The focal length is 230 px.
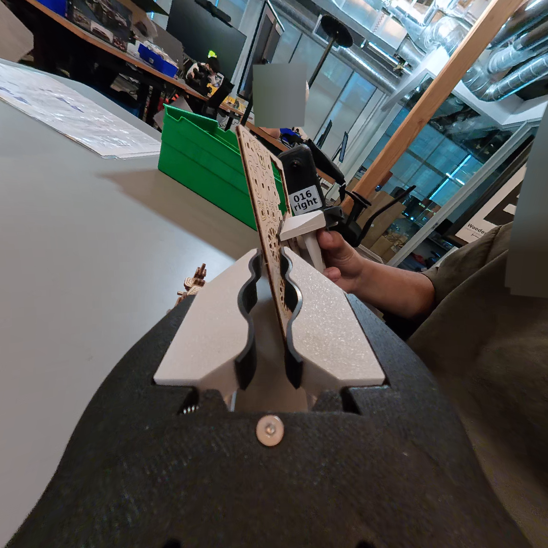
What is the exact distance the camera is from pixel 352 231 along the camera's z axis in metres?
2.021

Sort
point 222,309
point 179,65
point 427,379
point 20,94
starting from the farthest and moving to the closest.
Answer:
1. point 179,65
2. point 20,94
3. point 222,309
4. point 427,379

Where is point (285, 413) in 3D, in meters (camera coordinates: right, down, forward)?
(0.003, 0.032, 0.053)

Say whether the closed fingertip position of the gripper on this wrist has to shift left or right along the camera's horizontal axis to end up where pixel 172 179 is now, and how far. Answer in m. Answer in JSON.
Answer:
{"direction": "left", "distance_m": 0.186}

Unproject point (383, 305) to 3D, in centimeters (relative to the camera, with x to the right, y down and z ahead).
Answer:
(17.7, 5.1, 37.1)

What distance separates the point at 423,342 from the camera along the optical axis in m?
0.302

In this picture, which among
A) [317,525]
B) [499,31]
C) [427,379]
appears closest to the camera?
[317,525]

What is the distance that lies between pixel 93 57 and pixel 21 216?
2410 millimetres

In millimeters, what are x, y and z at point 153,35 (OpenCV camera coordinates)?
(-1088, -2163, 2083)

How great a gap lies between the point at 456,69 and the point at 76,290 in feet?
10.435

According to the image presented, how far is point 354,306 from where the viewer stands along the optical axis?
9.0 cm

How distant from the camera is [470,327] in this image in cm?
26.0

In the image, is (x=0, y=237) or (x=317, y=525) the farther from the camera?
(x=0, y=237)

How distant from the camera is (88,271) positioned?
0.631 ft

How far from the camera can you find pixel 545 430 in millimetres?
162

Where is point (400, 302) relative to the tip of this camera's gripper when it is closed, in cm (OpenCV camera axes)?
(20.3, 6.0, 21.8)

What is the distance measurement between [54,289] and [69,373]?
0.069 metres

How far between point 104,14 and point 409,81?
4.190 m

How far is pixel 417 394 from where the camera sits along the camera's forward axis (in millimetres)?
61

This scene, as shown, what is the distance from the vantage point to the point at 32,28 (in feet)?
5.280

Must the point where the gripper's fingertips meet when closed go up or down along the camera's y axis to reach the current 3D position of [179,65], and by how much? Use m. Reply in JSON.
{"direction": "up", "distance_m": 2.672}

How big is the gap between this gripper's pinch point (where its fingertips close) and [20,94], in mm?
524

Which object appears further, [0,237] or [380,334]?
[0,237]

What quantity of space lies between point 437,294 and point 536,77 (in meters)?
3.742

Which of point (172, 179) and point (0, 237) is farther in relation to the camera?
point (172, 179)

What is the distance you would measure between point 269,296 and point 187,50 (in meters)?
6.659

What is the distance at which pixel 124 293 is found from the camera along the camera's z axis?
0.638 feet
